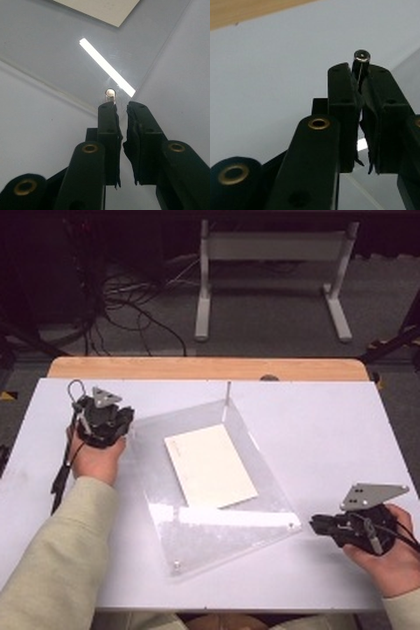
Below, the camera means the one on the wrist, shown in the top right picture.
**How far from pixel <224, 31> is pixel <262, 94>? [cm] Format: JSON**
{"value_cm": 8.5}

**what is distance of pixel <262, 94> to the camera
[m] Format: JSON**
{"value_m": 0.191}

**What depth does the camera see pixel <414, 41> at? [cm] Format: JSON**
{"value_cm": 20.4}

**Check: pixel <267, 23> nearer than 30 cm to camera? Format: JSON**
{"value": true}

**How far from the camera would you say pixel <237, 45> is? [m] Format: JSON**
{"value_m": 0.223}

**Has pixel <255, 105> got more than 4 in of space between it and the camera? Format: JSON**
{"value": true}

